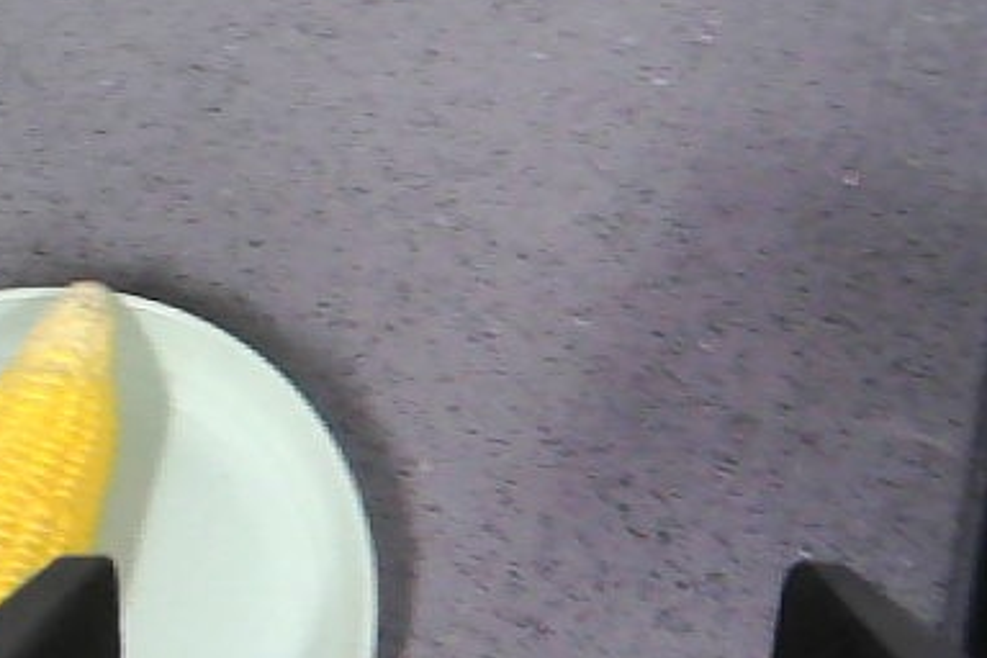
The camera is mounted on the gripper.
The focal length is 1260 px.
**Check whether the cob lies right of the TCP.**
nope

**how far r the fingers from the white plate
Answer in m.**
0.261m

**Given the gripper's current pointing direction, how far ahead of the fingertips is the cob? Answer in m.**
0.199m

